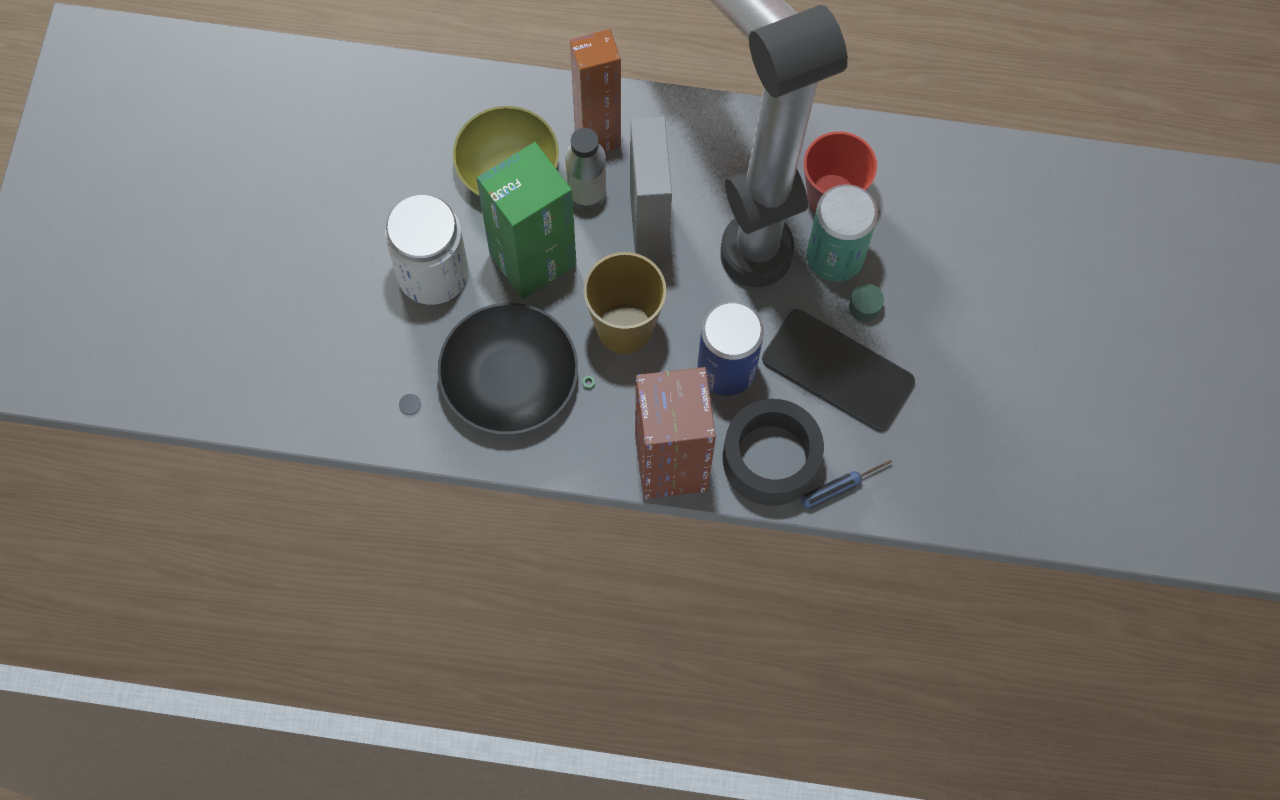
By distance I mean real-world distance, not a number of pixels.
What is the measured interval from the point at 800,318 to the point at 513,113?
0.409 meters

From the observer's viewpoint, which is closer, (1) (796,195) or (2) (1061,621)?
(1) (796,195)

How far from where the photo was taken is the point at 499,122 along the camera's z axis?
2089mm

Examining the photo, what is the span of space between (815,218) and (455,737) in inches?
30.61

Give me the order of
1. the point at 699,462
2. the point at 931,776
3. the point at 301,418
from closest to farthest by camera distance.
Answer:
the point at 699,462 < the point at 301,418 < the point at 931,776

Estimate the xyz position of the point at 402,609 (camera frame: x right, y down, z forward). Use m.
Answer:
(-0.371, 0.327, 2.812)

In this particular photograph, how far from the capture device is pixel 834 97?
3.117 meters

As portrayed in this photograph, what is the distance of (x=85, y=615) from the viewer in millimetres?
2805

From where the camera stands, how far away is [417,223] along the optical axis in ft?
6.308

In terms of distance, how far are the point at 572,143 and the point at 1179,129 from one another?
5.039 feet

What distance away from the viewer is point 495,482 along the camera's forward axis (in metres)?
1.963

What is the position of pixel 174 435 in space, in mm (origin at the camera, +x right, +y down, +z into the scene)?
(-511, 39, 1977)

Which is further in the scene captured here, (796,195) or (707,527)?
(707,527)

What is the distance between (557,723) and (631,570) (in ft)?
0.871

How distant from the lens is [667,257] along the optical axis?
2036mm

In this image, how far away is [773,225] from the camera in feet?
6.319

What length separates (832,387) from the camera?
6.541ft
